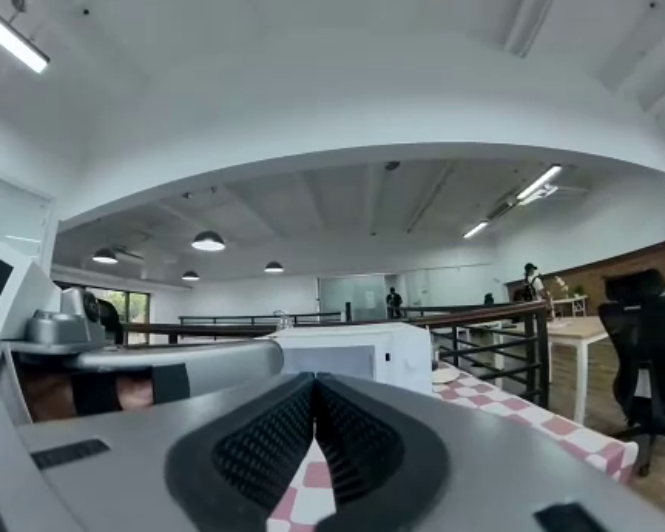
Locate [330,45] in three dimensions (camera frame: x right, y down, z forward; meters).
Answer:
(0.012, -2.090, 1.708)

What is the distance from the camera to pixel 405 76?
1.601 meters

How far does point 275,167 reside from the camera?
1.636 m

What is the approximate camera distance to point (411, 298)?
544.0cm

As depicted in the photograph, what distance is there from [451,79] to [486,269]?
5051 millimetres

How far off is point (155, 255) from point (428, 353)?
648.0 centimetres

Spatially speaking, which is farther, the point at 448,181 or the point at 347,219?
the point at 347,219

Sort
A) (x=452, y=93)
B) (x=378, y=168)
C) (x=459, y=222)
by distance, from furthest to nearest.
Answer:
(x=459, y=222)
(x=378, y=168)
(x=452, y=93)

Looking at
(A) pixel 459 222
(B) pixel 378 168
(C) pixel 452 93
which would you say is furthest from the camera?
(A) pixel 459 222

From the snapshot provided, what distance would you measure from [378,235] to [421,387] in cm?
542.5

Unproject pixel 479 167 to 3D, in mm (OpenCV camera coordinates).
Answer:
(2678, -1776, 3686)

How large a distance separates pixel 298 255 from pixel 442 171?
12.266 feet

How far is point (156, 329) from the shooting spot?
50.93 inches

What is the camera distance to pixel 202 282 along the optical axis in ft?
18.989

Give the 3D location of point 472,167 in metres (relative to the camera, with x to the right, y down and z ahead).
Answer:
(2.555, -1.770, 3.703)

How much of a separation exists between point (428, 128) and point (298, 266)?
464.7 cm

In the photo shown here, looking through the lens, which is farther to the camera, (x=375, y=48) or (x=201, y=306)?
(x=201, y=306)

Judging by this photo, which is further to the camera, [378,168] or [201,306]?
[201,306]

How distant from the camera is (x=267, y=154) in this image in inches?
60.99

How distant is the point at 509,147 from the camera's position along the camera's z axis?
1.412 metres

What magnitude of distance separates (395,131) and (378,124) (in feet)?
0.459

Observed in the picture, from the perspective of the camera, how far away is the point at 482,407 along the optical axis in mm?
555

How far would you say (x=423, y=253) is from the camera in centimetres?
559.0
